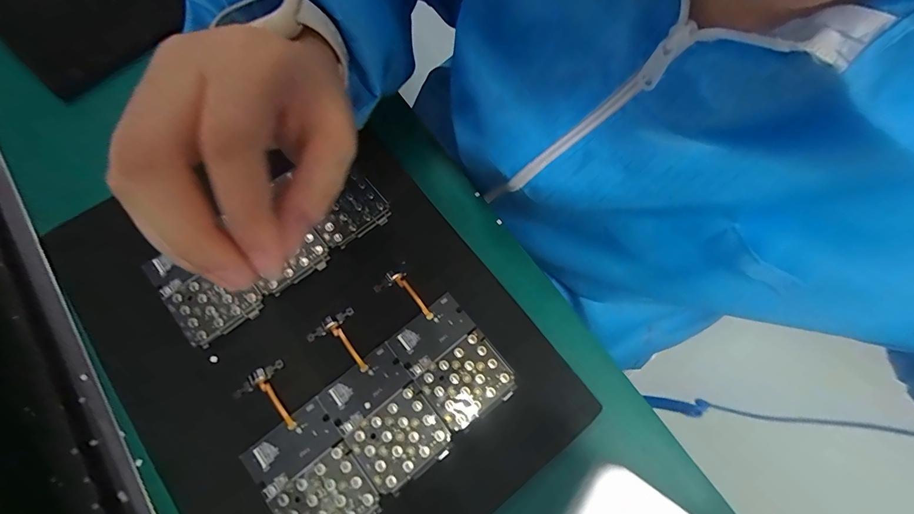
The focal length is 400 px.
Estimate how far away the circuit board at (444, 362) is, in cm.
27.5
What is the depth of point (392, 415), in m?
0.259
